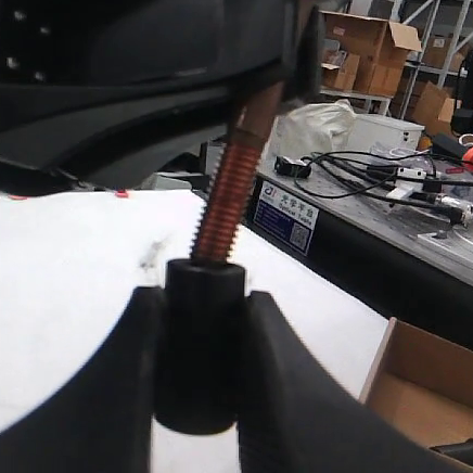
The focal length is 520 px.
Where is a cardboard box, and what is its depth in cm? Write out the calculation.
Location: (383, 43)
Endpoints: (363, 92), (373, 19)
Apparent size = √((373 - 363)² + (92 - 19)²) = 74 px
Actual size ≈ 44.8 cm
Depth = focal length · actual size / apparent size = 520 · 44.8 / 74 = 314.8 cm
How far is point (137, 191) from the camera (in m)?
0.80
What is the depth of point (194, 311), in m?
0.10
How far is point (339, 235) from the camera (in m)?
0.68
